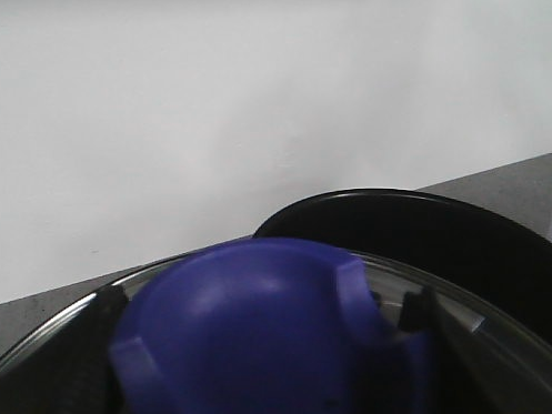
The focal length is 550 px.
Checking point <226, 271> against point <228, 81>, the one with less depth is point <226, 271>.
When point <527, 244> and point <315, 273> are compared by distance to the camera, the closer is point <315, 273>.
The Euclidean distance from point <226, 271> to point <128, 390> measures 27 mm.
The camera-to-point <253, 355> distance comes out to 98 mm.
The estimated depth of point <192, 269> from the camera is 103 mm.
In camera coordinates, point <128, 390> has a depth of 87 mm.
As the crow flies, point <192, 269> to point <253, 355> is 19 mm.
